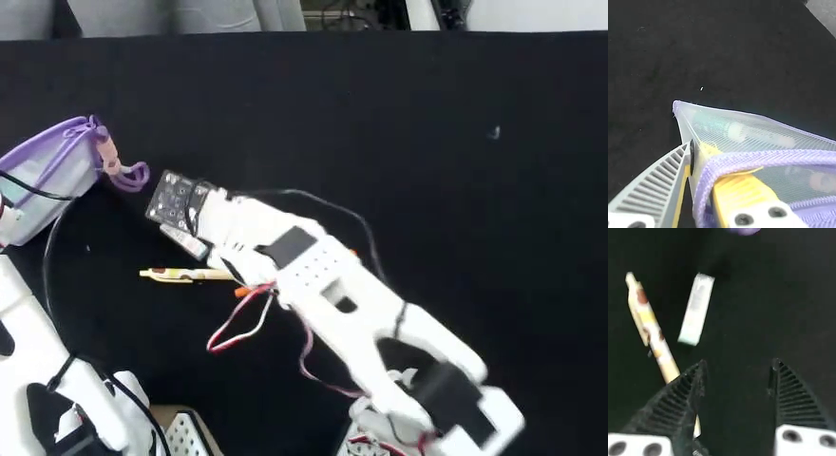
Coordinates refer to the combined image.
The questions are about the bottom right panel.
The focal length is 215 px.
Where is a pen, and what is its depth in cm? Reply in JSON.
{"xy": [650, 328], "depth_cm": 19.0}
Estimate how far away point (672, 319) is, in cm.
20.2
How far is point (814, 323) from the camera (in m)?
0.251
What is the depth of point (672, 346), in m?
0.199
